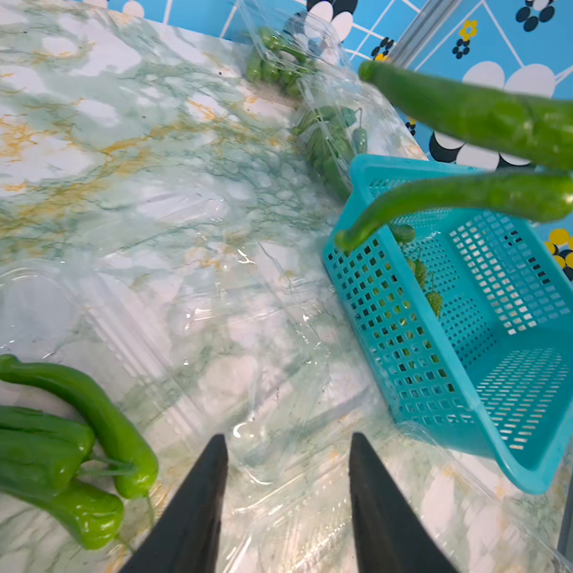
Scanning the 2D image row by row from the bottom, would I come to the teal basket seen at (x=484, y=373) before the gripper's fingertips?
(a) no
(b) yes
(a)

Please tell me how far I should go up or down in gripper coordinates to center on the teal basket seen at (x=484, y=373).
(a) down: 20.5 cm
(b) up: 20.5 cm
(a)

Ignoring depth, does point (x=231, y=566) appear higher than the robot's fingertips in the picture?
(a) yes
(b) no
(b)

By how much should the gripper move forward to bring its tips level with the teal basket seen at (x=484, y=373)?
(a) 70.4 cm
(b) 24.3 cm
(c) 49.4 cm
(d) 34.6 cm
(b)

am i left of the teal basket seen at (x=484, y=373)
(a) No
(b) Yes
(b)

